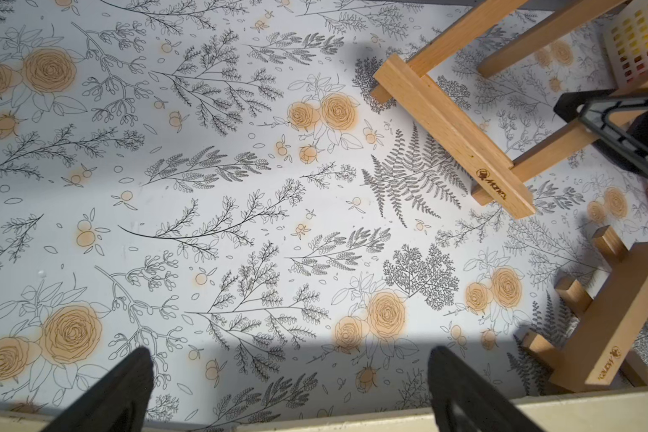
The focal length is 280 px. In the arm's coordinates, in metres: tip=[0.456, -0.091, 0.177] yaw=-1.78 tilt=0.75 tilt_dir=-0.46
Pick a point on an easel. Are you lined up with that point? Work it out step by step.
Easel: pixel (500, 175)
Where the gripper would land, going straight down: (246, 308)
Offset right in the picture ≈ 0.213 m
Offset up in the picture ≈ 0.105 m
Picture right, in the arm's axes = (cos(yaw), sin(yaw)) = (cos(-1.78), sin(-1.78)) = (-0.208, -0.978)
Picture up, in the arm's axes = (-sin(yaw), cos(yaw)) = (0.978, -0.208)
Move = offset right × picture right + offset up × picture up = 0.213 × (-0.208, -0.978) + 0.105 × (0.978, -0.208) = (0.058, -0.230) m
New position = tip + move = (0.456, -0.091) + (0.058, -0.230) = (0.514, -0.321) m
Distance to move = √(0.058² + (-0.230)²) = 0.237 m
Lined up (within 0.02 m)? 0.237 ≥ 0.02, so no
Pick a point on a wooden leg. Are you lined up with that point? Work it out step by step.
Wooden leg: pixel (595, 3)
Where the gripper would land, going straight down: (246, 308)
Offset right in the picture ≈ 0.287 m
Offset up in the picture ≈ 0.243 m
Picture right, in the arm's axes = (cos(yaw), sin(yaw)) = (cos(-1.78), sin(-1.78)) = (-0.208, -0.978)
Picture up, in the arm's axes = (-sin(yaw), cos(yaw)) = (0.978, -0.208)
Move = offset right × picture right + offset up × picture up = 0.287 × (-0.208, -0.978) + 0.243 × (0.978, -0.208) = (0.178, -0.331) m
New position = tip + move = (0.456, -0.091) + (0.178, -0.331) = (0.634, -0.422) m
Distance to move = √(0.178² + (-0.331)²) = 0.376 m
Lined up (within 0.02 m)? 0.376 ≥ 0.02, so no
